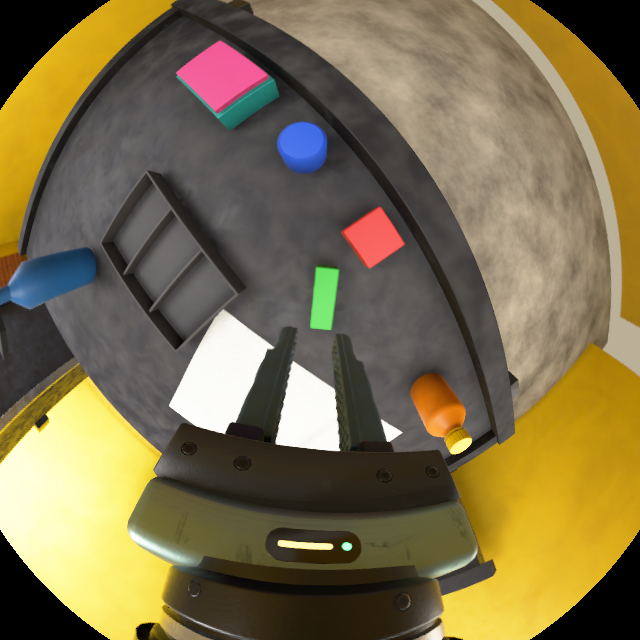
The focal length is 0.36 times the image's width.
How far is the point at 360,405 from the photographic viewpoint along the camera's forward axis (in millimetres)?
92

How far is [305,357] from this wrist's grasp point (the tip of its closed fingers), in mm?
159

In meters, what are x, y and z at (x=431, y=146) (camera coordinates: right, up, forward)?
(0.515, 0.802, 0.766)

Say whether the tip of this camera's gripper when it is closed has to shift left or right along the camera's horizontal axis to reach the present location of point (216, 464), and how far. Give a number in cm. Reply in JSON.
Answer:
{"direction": "left", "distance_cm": 2.2}

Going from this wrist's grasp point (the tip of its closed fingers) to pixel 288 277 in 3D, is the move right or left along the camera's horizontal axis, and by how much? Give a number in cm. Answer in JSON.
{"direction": "left", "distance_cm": 3.5}

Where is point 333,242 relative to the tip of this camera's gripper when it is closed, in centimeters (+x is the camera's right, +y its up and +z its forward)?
(2.0, 10.8, 9.8)

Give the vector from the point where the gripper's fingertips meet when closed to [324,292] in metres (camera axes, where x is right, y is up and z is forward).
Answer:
(0.009, 0.046, 0.092)

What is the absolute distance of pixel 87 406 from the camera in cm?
105.5

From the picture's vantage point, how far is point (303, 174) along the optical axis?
0.236 m

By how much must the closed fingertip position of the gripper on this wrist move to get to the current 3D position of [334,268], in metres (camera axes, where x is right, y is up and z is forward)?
(0.020, 0.072, 0.083)

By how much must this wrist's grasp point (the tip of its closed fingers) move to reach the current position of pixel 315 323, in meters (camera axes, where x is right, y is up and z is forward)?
(-0.002, 0.011, 0.105)

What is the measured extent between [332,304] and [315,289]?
0.086 feet

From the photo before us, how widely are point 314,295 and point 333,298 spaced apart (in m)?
0.022

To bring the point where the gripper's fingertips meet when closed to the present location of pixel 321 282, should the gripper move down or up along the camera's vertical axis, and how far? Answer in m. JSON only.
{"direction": "up", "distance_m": 0.057}

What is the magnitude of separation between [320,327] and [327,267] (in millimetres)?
71

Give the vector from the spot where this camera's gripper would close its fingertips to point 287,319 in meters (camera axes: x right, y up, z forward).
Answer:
(-0.039, 0.016, 0.133)

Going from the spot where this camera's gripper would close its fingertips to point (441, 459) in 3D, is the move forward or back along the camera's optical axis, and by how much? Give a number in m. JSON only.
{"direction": "back", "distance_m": 0.113}

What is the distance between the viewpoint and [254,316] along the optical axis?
0.299m

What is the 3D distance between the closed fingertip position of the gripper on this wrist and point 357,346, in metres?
0.158

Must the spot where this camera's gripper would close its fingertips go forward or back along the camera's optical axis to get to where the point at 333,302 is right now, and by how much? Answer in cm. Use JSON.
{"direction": "forward", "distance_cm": 9.6}
